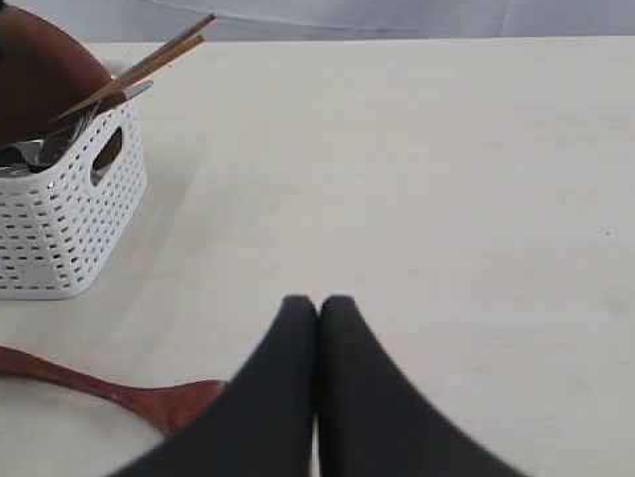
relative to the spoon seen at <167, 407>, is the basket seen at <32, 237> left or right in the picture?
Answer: left
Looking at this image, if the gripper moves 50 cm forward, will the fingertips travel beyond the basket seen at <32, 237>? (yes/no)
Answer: Yes
